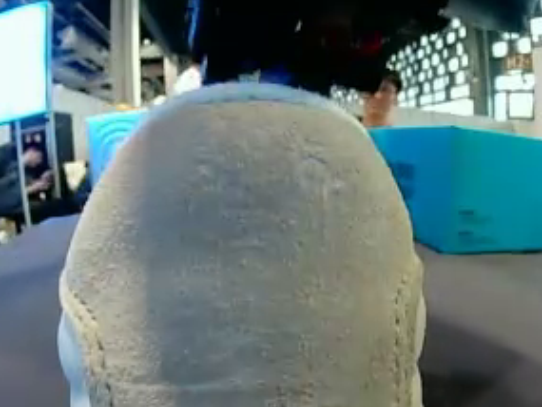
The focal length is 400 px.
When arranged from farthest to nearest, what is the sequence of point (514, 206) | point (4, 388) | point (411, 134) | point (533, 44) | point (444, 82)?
point (444, 82) → point (533, 44) → point (411, 134) → point (514, 206) → point (4, 388)

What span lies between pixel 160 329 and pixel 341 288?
0.102ft

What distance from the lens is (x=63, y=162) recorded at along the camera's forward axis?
447.0 centimetres

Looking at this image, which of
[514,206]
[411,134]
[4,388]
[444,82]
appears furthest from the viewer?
[444,82]

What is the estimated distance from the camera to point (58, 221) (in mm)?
805

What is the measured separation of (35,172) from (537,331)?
4.354 m

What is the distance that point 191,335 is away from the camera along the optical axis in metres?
0.061

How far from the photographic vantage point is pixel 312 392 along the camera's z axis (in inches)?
2.34

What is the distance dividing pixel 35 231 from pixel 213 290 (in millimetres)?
814

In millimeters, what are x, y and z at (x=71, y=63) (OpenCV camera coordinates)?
(-2957, -2302, 5357)

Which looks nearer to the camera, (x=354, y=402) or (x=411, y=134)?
(x=354, y=402)

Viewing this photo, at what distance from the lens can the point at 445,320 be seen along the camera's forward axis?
246mm

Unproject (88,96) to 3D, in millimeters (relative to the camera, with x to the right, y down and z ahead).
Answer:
(-2713, -1769, 5547)

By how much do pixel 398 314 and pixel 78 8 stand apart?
21.496 ft

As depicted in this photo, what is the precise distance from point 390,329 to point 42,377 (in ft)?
0.687

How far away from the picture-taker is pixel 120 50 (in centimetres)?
537.4

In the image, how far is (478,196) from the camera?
0.392m

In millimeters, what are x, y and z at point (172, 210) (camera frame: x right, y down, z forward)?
(-17, 1, 67)

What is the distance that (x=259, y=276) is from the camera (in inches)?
2.51

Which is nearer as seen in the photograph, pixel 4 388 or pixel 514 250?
pixel 4 388

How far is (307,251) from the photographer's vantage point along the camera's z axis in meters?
0.065

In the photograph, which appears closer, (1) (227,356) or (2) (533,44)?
(1) (227,356)

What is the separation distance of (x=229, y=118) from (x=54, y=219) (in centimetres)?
90.6
